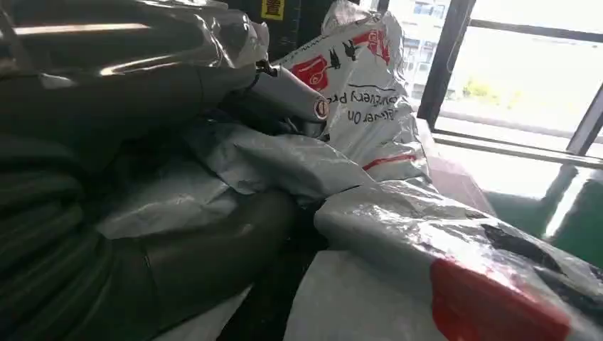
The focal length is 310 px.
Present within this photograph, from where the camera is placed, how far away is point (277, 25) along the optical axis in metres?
0.283

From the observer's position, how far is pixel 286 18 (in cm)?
27.9
